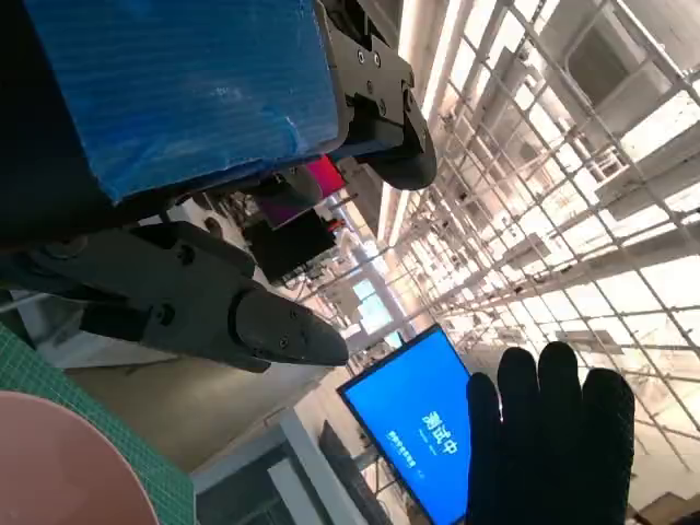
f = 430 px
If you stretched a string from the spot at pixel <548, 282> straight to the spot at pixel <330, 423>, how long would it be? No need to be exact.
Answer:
13 feet.
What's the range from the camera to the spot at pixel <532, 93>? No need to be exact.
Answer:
11 feet.
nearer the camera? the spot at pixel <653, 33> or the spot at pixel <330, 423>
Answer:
The spot at pixel <330, 423>.
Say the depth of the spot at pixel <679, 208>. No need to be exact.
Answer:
9 feet.
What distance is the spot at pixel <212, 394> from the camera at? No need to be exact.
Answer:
7 feet.
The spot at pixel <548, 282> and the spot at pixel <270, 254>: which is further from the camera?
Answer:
The spot at pixel <548, 282>.
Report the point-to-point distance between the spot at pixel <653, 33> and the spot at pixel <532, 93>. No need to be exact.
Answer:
4 feet.
